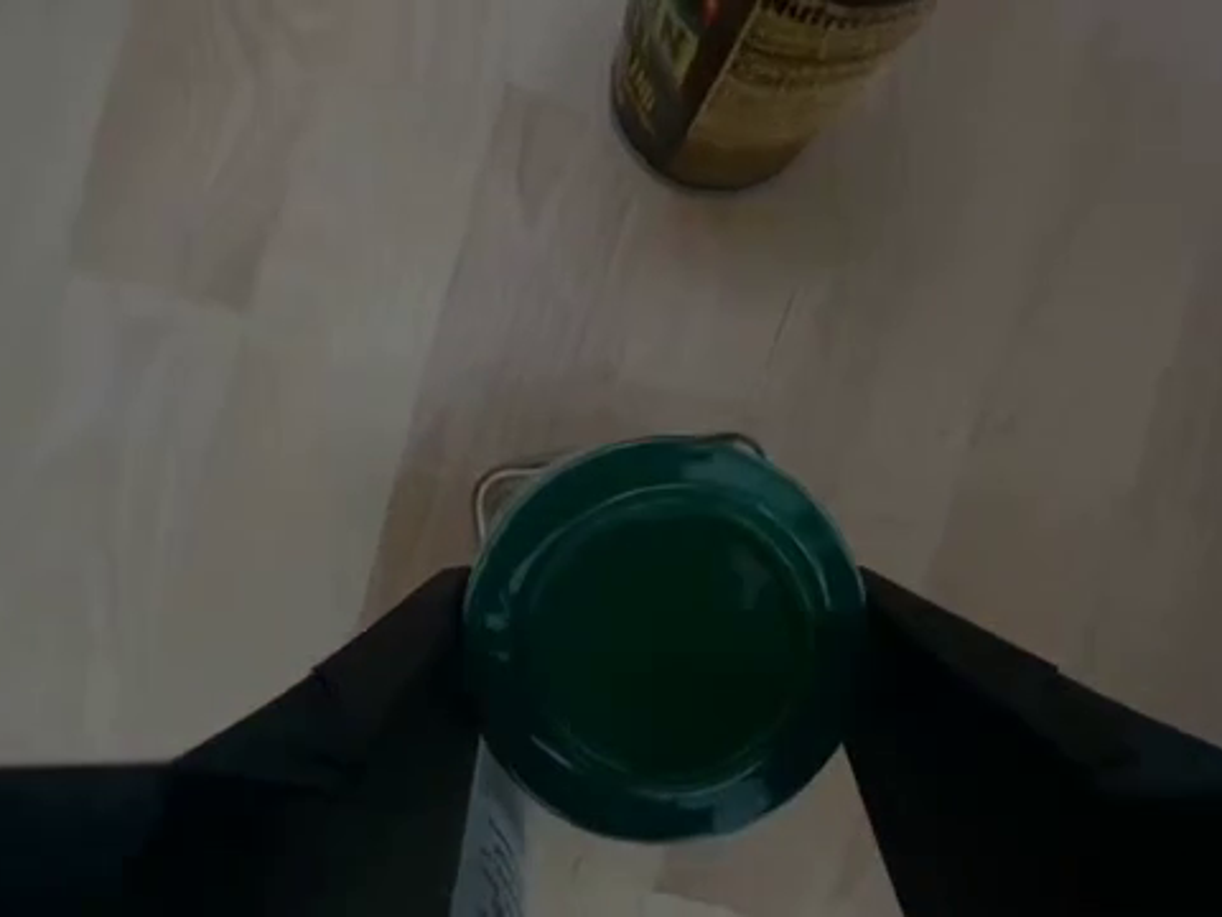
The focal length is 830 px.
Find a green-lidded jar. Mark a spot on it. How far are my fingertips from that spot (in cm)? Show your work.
Where the fingertips would meet: pixel (659, 603), depth ≈ 10.9 cm
Green-lidded jar: pixel (663, 612), depth ≈ 8.9 cm
Ahead = object depth − fingertip depth = 8.9 − 10.9 = -2.0 cm
Right of the fingertips ≈ -0.2 cm
Down from the fingertips ≈ -0.2 cm
Distance = √(ahead² + right² + down²) = √((-2.0)² + (-0.2)² + (-0.2)²) = 2.0 cm
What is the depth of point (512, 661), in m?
0.089
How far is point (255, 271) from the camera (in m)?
0.191
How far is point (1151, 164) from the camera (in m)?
0.201
